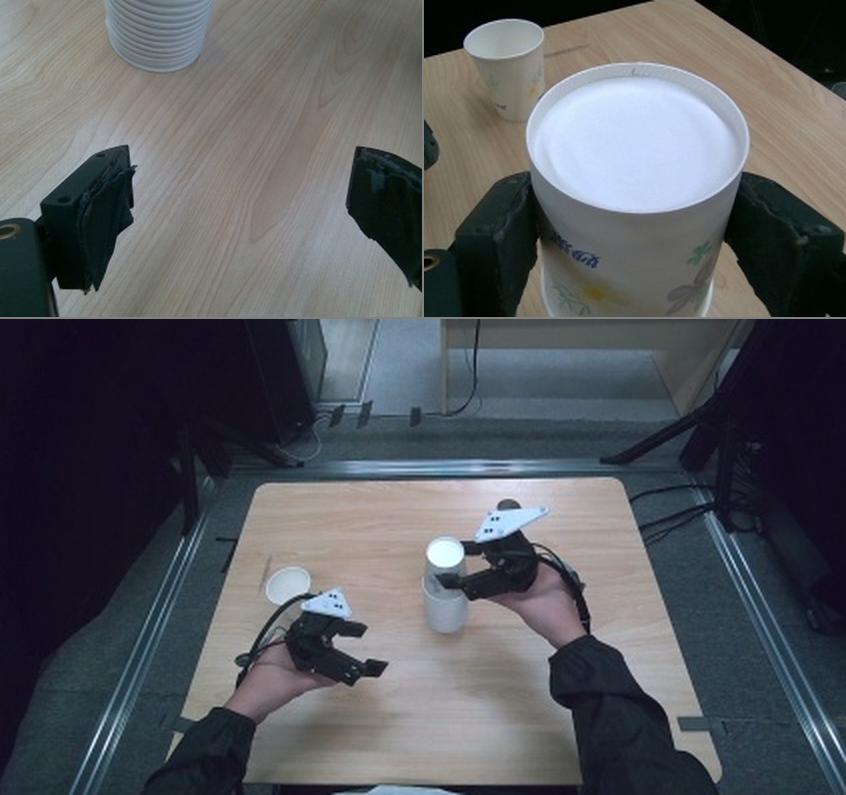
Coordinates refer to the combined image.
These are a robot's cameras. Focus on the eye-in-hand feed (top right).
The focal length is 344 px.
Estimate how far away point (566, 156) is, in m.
0.081
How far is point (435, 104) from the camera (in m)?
0.382
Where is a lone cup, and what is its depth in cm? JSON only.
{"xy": [505, 63], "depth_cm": 29.6}
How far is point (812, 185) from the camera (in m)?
0.298
